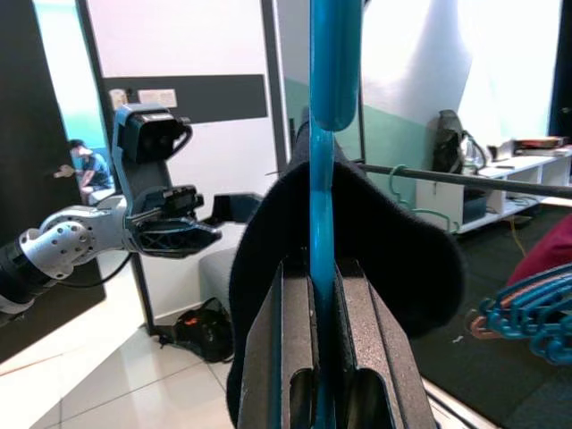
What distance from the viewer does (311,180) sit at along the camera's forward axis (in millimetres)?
100

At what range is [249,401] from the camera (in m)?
0.060

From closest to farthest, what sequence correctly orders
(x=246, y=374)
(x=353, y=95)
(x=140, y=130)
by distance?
(x=246, y=374) < (x=353, y=95) < (x=140, y=130)

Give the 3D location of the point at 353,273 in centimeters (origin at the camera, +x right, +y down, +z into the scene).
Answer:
(1.6, 1.6, 8.8)

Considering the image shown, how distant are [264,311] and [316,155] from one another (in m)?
0.043

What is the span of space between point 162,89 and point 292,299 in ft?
3.954

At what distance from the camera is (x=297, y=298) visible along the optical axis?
0.077 metres

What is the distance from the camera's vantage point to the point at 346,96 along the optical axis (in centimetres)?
8.7

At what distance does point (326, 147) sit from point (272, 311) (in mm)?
45

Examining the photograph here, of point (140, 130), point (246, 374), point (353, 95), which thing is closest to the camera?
point (246, 374)

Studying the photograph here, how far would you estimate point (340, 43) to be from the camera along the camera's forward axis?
81 mm

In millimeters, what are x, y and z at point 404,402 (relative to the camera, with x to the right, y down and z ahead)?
(20, 33, 62)

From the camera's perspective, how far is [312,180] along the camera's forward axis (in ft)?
0.329

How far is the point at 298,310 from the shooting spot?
0.074m

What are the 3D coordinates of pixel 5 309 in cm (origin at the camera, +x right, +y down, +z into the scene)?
(-28.1, 10.2, 36.1)

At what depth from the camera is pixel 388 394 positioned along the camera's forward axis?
62 millimetres

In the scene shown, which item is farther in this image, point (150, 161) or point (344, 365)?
point (150, 161)

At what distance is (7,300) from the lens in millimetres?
356

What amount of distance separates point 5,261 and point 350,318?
39.7 cm

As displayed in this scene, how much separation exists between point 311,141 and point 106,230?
319mm

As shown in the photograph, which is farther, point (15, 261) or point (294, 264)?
point (15, 261)

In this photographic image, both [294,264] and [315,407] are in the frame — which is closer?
[315,407]

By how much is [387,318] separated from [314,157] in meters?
0.045
